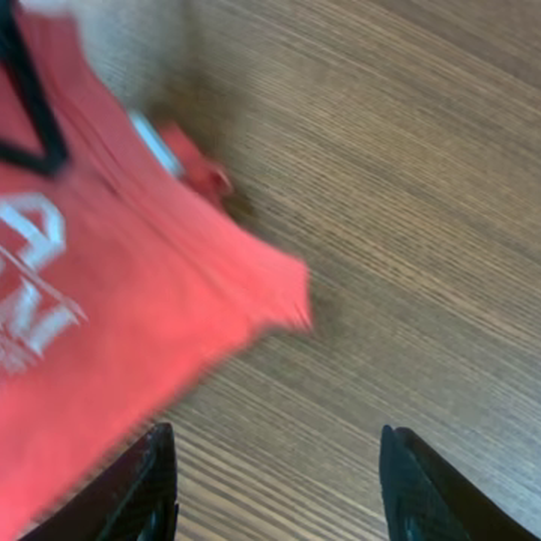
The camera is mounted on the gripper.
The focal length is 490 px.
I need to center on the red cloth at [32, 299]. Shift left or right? left
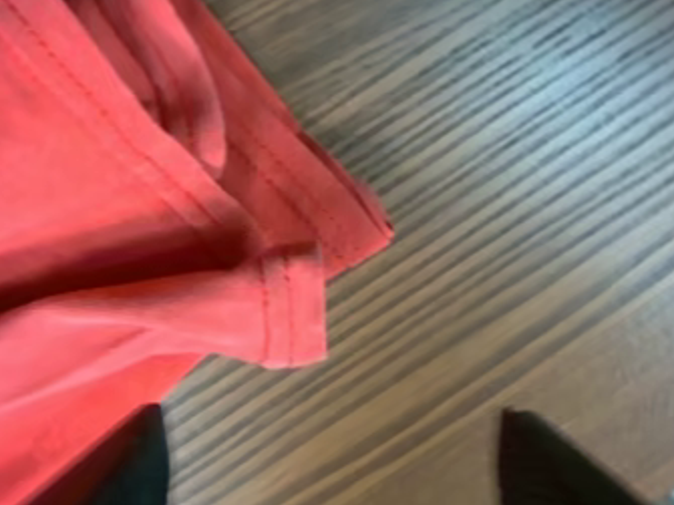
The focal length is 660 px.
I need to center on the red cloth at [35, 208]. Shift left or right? left
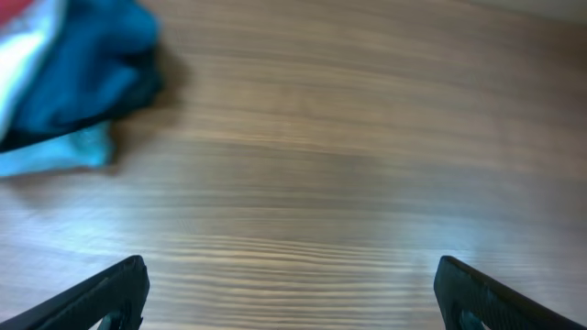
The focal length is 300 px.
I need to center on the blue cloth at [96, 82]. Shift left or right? left
